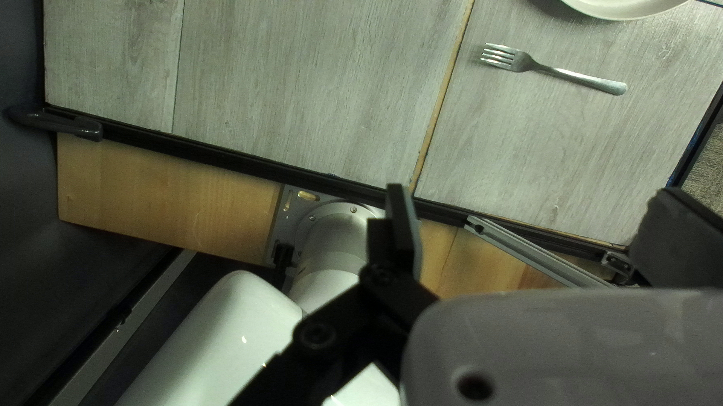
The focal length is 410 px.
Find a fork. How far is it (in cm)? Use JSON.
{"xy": [508, 58], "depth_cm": 46.6}
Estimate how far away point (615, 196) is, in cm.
52.0
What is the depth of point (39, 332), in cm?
52.1
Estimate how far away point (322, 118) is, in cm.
49.6
